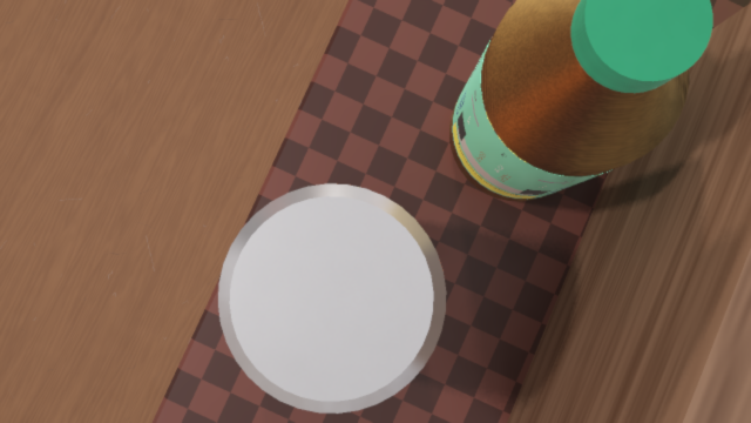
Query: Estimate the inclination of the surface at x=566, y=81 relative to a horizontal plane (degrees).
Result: 63
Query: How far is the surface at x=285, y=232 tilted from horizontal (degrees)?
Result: 0
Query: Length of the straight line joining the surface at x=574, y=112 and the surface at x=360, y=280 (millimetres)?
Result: 75
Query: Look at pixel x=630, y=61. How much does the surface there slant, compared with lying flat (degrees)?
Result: 0
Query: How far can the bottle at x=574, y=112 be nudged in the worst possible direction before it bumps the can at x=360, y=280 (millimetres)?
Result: 38
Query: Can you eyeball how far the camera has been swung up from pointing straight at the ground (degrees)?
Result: 4
